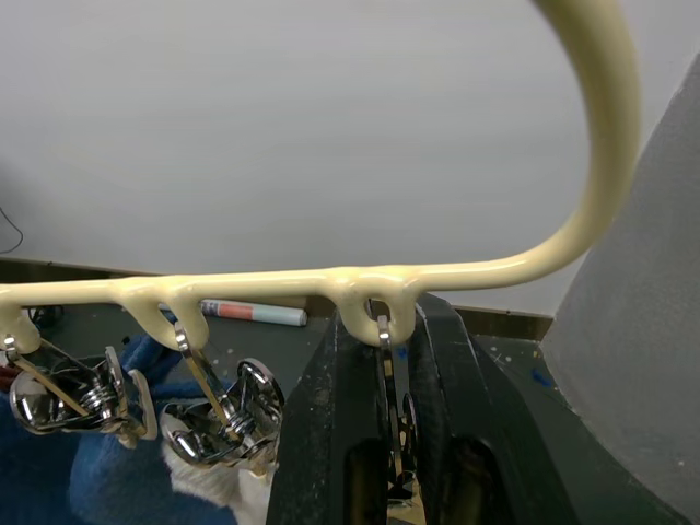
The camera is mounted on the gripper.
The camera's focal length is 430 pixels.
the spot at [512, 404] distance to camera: 6.5 cm
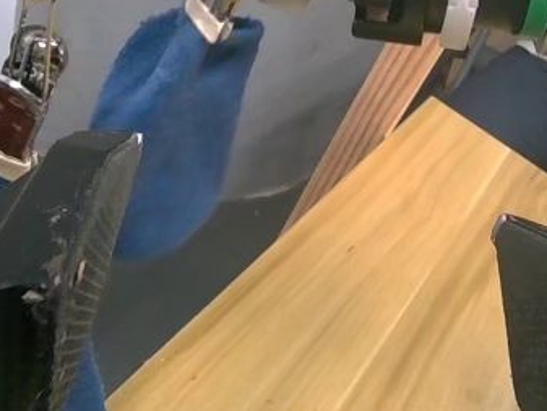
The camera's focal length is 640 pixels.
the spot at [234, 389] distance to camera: 35.6 cm
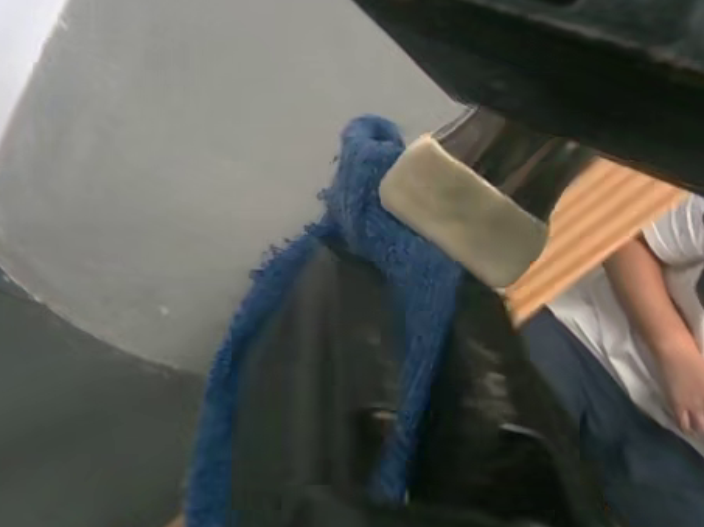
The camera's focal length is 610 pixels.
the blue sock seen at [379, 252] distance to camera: 7.7 cm
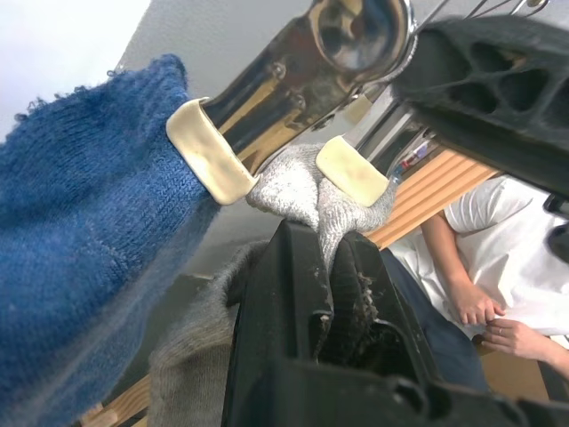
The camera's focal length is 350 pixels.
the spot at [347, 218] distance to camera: 8.9 cm
